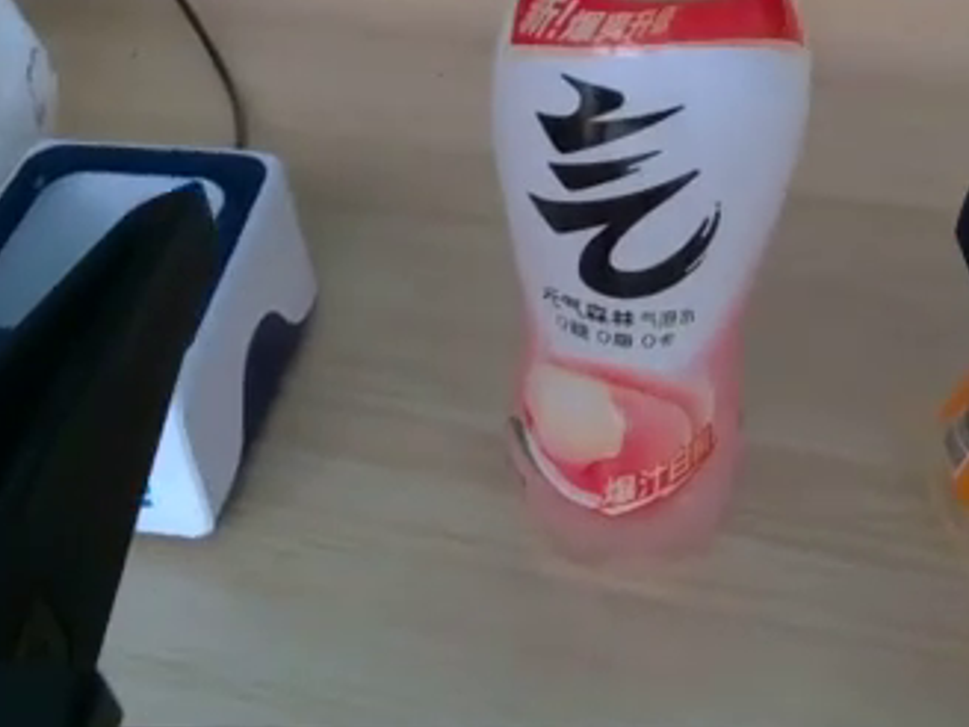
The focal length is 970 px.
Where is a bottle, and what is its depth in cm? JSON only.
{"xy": [654, 54], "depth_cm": 16.1}
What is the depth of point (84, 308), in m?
0.09
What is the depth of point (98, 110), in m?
0.49
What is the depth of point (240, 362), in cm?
29.4
